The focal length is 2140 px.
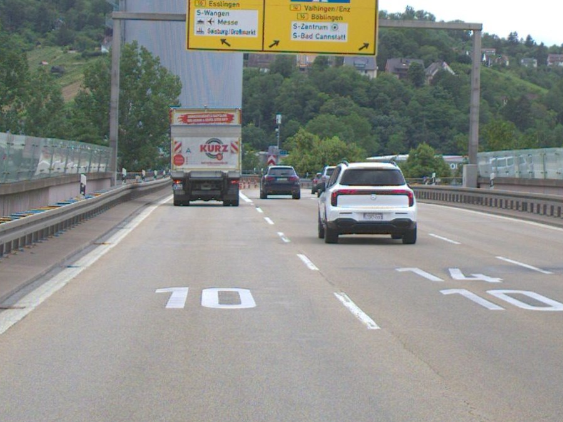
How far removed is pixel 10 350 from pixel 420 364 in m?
3.45

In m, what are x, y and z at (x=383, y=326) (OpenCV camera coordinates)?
(0.99, 1.12, 20.97)

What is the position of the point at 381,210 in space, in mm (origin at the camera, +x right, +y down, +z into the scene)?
(1994, -6, 42488)

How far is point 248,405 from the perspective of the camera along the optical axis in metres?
14.2

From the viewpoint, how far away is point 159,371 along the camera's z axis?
1629cm

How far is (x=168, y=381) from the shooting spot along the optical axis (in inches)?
612

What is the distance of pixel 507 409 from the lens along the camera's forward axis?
45.8 ft

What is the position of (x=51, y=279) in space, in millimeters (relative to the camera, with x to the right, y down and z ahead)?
(-3065, 916, 28549)

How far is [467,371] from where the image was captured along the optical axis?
16.5m

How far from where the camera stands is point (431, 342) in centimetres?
1922

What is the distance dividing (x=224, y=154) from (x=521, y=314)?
52807mm

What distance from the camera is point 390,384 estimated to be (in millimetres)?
15541

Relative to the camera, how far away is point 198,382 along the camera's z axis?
613 inches

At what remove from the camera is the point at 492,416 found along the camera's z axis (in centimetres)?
1356
